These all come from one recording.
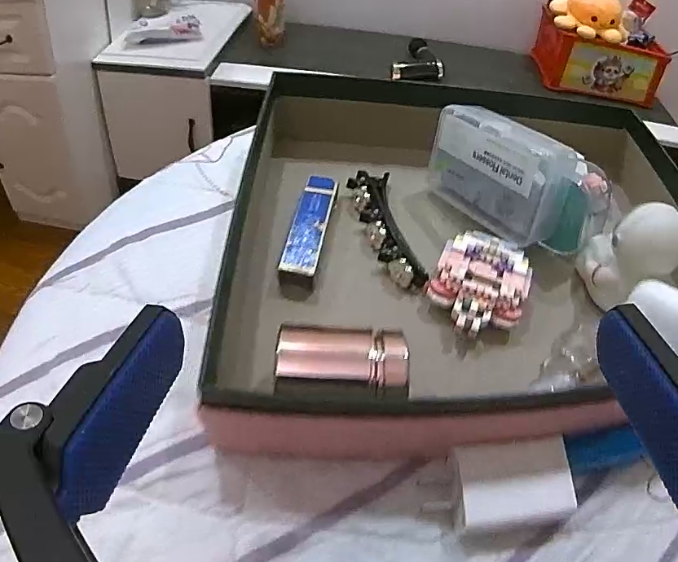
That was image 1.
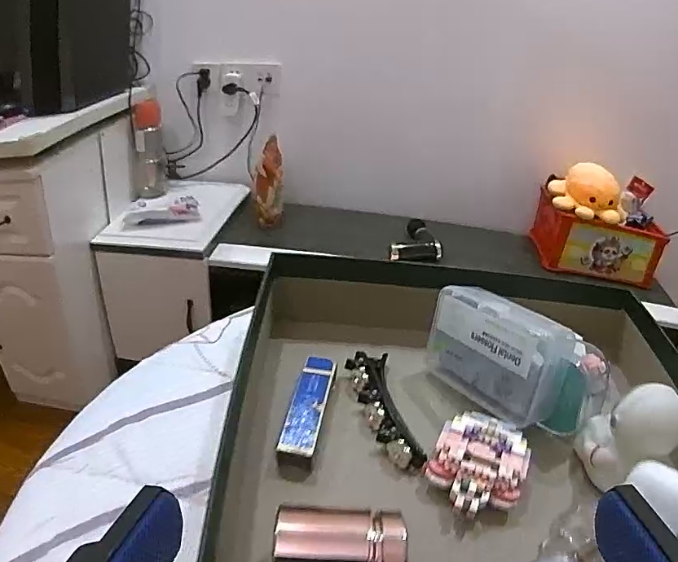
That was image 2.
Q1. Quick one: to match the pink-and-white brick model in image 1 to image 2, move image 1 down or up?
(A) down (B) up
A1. A

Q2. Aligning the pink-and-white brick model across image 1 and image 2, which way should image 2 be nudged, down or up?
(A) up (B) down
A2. A

